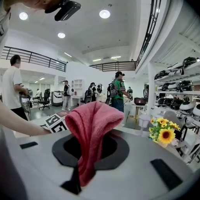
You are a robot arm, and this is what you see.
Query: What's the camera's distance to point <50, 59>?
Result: Roughly 9.6 feet.
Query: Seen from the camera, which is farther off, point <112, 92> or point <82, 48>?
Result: Point <82, 48>.
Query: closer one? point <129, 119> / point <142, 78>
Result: Point <129, 119>.
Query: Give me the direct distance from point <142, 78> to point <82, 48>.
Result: Roughly 21.8 feet.
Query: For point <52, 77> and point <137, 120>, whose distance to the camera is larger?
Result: Point <52, 77>.
